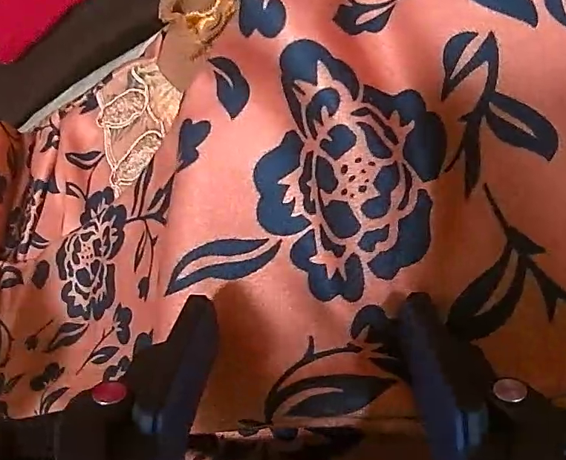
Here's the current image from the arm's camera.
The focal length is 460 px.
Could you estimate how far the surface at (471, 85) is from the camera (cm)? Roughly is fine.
about 12 cm
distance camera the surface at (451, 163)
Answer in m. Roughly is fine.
about 0.12 m
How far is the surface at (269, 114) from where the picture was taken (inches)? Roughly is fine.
about 6 in
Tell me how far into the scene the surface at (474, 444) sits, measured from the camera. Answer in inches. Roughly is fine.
about 3 in
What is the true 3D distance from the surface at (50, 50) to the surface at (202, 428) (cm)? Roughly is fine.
about 43 cm
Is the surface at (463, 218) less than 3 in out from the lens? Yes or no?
no
